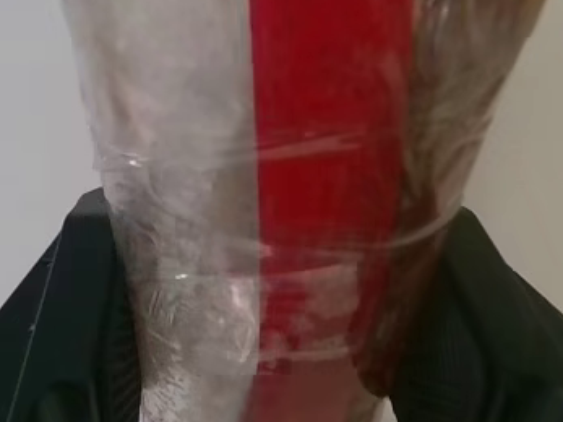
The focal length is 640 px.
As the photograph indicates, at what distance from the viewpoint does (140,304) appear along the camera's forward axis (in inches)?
2.84

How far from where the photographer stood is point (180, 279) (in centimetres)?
6.8

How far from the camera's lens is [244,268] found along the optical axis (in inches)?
2.58

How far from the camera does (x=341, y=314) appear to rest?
0.069 meters

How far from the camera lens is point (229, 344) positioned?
0.071 meters

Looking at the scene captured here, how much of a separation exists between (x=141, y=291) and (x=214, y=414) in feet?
0.062

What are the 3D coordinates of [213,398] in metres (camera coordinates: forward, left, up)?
(0.077, 0.008, -0.022)

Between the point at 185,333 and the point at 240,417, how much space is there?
1.4 centimetres

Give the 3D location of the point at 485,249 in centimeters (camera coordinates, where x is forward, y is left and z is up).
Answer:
(7.4, -2.2, -0.4)

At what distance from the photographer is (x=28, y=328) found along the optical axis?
0.062 meters

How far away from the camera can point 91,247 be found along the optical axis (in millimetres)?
69

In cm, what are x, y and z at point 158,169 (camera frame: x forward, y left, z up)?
(6.2, 1.2, 0.4)

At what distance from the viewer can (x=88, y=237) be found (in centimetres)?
7.0

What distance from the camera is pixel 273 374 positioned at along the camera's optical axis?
7.3 cm
